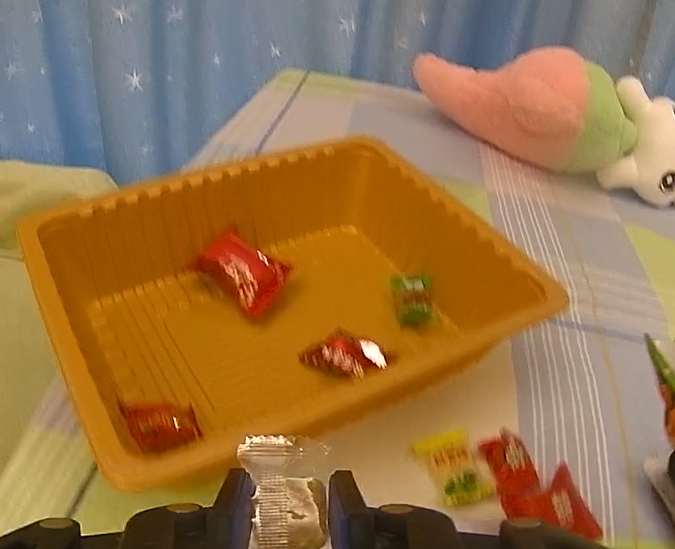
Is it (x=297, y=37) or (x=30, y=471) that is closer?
(x=30, y=471)

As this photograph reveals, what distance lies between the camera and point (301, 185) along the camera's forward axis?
42.3 cm

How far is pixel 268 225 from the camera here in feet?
1.38

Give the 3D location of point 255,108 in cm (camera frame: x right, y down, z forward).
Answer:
(-9.0, -19.0, 64.3)

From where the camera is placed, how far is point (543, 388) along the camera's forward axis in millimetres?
358

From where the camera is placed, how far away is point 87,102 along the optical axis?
93.6 centimetres

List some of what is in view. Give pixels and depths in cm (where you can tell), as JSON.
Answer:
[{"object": "plush toy", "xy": [582, 120], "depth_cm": 53.1}, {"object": "orange tray", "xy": [465, 222], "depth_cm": 37.9}, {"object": "small clear-wrapped biscuit", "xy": [289, 511]}, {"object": "yellow packet", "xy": [453, 476], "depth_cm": 28.6}]

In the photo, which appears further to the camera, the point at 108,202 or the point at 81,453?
the point at 108,202

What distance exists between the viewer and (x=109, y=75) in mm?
854

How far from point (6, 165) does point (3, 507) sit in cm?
78.0

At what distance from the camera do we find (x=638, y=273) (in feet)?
1.57

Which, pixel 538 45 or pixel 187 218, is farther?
pixel 538 45

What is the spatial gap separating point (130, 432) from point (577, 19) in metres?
0.72

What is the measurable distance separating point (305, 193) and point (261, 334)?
119 mm

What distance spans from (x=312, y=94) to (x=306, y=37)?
0.484 feet

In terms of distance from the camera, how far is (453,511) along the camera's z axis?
277mm

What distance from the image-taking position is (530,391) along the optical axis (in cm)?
35.5

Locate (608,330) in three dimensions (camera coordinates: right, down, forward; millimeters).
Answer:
(207, 38, 410)
